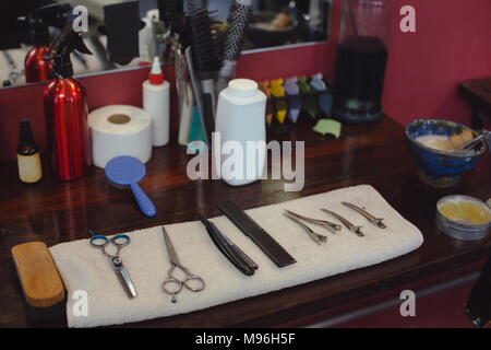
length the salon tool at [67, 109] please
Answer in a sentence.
The longest measurement of the salon tool at [67, 109] is around 0.25 m.
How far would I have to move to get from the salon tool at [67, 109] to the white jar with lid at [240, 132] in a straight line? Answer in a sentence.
In the real scene, the salon tool at [67, 109] and the white jar with lid at [240, 132] are separated by 0.29 m, point to point.
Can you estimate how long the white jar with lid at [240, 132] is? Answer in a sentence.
End to end, the white jar with lid at [240, 132] spans about 0.18 m.
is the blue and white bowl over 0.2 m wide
No
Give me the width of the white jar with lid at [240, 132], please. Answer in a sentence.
For the white jar with lid at [240, 132], the width is 0.08 m.
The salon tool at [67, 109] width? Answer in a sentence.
The real-world width of the salon tool at [67, 109] is close to 0.07 m.
